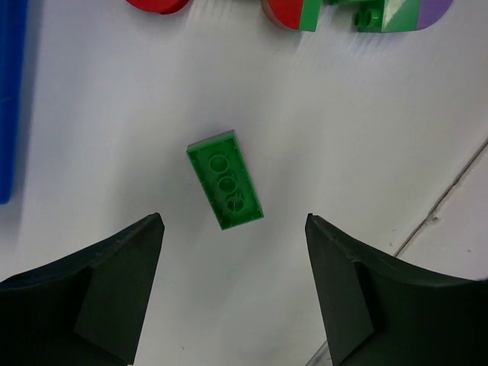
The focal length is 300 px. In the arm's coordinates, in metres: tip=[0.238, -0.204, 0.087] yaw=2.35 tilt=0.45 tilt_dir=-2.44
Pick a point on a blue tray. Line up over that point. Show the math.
Blue tray: at (14, 61)
Going straight down, the gripper lands at: (233, 179)
Gap right in the image ≈ -0.126 m
Gap up in the image ≈ 0.073 m
Image right, in the arm's axes = (cos(yaw), sin(yaw)) = (cos(2.35), sin(2.35)) = (-0.703, 0.711)
Image up, in the arm's axes = (-sin(yaw), cos(yaw)) = (-0.711, -0.703)
Move = gap right × image right + gap up × image up = -0.126 × (-0.703, 0.711) + 0.073 × (-0.711, -0.703) = (0.037, -0.141) m
New position = tip + move = (0.238, -0.204) + (0.037, -0.141) = (0.275, -0.345) m
Distance to move = √(0.037² + (-0.141)²) = 0.146 m
Lined up already (within 0.02 m)? 0.146 ≥ 0.02, so no
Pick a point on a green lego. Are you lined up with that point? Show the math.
Green lego: at (216, 156)
Going straight down, the gripper lands at: (233, 179)
Gap right in the image ≈ -0.010 m
Gap up in the image ≈ 0.017 m
Image right, in the arm's axes = (cos(yaw), sin(yaw)) = (cos(2.35), sin(2.35)) = (-0.703, 0.711)
Image up, in the arm's axes = (-sin(yaw), cos(yaw)) = (-0.711, -0.703)
Move = gap right × image right + gap up × image up = -0.010 × (-0.703, 0.711) + 0.017 × (-0.711, -0.703) = (-0.005, -0.019) m
New position = tip + move = (0.238, -0.204) + (-0.005, -0.019) = (0.233, -0.223) m
Distance to move = √((-0.005)² + (-0.019)²) = 0.01965 m
Lined up (within 0.02 m)? 0.01965 < 0.02, so yes
